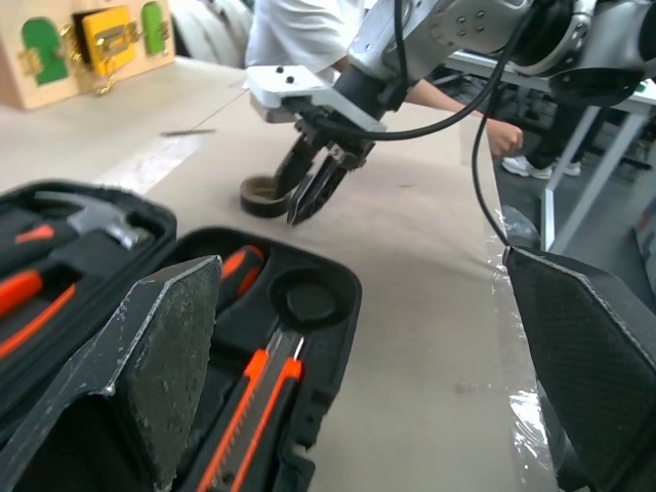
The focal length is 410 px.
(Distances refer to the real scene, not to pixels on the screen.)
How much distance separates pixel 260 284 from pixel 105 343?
21.5 cm

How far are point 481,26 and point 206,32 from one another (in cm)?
81.1

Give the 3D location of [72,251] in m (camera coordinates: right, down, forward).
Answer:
(-0.171, 0.004, 0.272)

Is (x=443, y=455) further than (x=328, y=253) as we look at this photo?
No

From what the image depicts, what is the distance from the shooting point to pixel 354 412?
0.232m

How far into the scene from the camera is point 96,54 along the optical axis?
1.724 feet

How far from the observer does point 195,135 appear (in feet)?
1.608

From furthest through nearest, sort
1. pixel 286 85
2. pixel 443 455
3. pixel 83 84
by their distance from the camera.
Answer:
pixel 83 84, pixel 286 85, pixel 443 455

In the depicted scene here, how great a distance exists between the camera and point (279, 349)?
0.774 ft

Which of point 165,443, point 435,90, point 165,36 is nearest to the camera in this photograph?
point 165,443

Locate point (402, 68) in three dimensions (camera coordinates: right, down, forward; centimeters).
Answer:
(5.2, -12.4, 28.0)

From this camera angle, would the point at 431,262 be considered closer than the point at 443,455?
No

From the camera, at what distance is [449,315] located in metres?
0.305

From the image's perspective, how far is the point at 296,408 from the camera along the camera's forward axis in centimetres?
20.7

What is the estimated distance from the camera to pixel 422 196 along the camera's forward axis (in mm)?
440

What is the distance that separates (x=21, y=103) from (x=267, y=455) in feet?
1.704

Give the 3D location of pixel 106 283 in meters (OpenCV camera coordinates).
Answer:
(-0.135, 0.023, 0.248)

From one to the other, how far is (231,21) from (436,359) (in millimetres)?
963

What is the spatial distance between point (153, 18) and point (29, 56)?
0.217 m

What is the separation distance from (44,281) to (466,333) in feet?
0.930

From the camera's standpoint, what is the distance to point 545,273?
0.271 feet

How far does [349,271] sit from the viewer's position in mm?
285

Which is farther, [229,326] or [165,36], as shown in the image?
[165,36]
